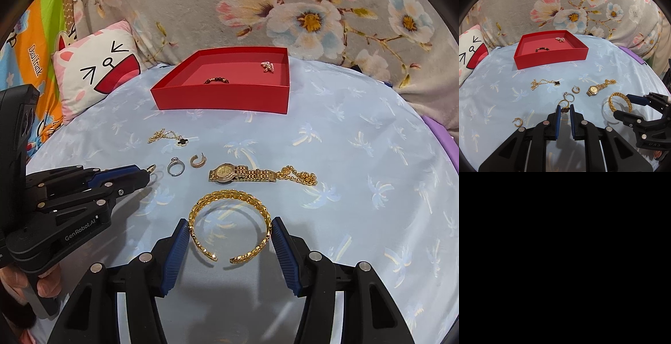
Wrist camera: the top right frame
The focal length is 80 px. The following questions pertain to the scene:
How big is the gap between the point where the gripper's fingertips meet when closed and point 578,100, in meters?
0.042

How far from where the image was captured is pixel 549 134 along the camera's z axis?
6.5 centimetres

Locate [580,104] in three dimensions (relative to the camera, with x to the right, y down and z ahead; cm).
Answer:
(3.2, 3.7, 15.5)

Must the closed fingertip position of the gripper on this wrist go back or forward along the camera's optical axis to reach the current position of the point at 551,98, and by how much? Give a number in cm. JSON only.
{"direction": "forward", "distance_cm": 3.1}

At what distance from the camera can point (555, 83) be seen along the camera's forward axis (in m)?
0.188

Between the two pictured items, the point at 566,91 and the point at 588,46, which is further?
the point at 588,46

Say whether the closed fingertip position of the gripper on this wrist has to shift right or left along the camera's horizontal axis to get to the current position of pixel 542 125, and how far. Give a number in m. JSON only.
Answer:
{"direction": "left", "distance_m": 0.022}

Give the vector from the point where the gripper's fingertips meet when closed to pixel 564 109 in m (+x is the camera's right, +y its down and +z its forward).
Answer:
(-0.001, 0.006, 0.005)

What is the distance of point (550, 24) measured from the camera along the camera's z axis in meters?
0.398

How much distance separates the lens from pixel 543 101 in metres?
0.156

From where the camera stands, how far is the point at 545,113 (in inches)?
5.42

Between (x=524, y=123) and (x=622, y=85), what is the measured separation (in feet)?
0.870

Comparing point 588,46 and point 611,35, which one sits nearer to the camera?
point 588,46

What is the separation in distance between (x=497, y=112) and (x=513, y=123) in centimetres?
5.1

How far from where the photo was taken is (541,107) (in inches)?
5.75

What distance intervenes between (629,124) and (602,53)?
0.343 m

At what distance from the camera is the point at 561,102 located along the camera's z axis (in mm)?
158

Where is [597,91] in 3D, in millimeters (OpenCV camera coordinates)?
(73, 14, 172)

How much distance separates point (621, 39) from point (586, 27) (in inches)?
12.70

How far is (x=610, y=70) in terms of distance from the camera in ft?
0.829

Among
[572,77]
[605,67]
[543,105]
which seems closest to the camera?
[543,105]

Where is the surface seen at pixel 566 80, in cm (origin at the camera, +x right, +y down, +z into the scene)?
(0.4, -1.4, 20.3)

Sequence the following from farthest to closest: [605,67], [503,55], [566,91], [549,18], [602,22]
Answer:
[602,22] → [549,18] → [503,55] → [605,67] → [566,91]

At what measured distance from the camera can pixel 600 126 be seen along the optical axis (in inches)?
4.84

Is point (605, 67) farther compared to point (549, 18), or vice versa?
point (549, 18)

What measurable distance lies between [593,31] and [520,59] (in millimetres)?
546

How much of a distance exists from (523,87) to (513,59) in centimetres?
18.5
